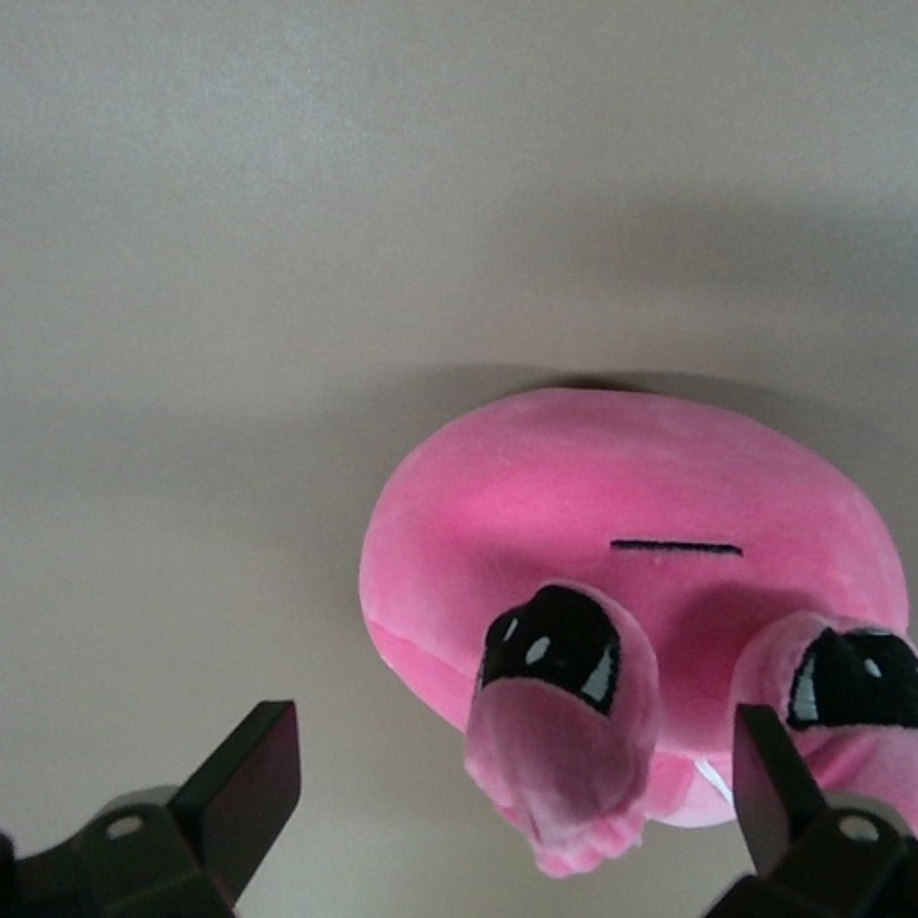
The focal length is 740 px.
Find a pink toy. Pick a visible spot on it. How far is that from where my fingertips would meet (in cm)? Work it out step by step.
Where the fingertips would meet: pixel (516, 747), depth ≈ 16.4 cm
Pink toy: pixel (601, 568), depth ≈ 22.8 cm
Ahead = object depth - fingertip depth = 22.8 - 16.4 = 6.4 cm
Right of the fingertips ≈ 2.2 cm
Down from the fingertips ≈ -3.1 cm
Total distance = √(ahead² + right² + down²) = √(6.4² + 2.2² + (-3.1)²) = 7.4 cm
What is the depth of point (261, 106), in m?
0.263
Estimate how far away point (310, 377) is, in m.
0.300
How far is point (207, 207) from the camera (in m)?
0.275
